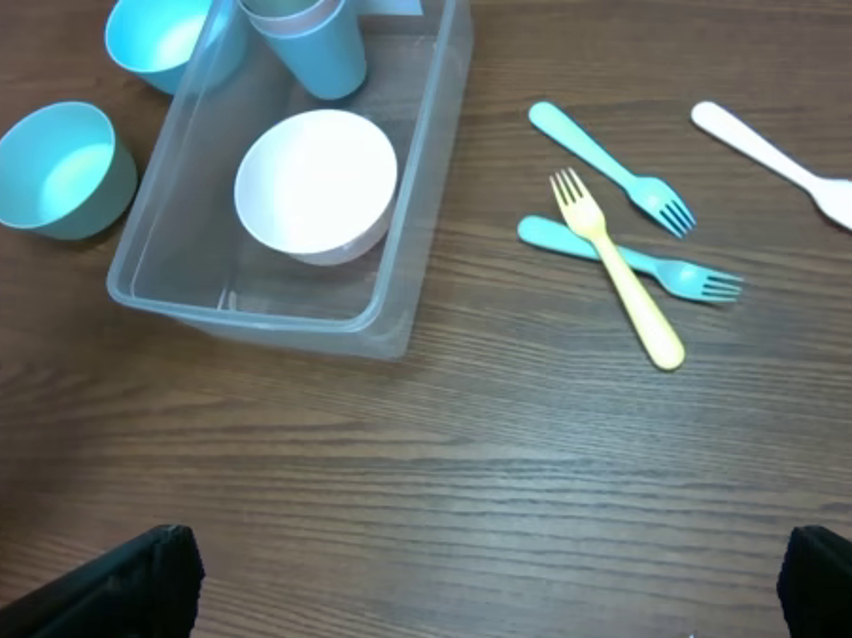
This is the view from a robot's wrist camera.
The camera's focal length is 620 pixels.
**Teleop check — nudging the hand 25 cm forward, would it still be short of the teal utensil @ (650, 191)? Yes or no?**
Yes.

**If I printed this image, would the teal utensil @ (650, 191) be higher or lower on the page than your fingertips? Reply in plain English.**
In the image, the teal utensil @ (650, 191) appears higher than the fingertips.

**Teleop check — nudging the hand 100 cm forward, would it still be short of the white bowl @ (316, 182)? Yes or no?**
No.

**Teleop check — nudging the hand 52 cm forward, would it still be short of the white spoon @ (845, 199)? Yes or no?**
No.

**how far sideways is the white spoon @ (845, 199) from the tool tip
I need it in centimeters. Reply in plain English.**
Approximately 24.5 cm to the right.

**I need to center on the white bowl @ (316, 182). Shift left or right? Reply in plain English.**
Should be left.

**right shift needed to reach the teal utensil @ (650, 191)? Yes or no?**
Yes.

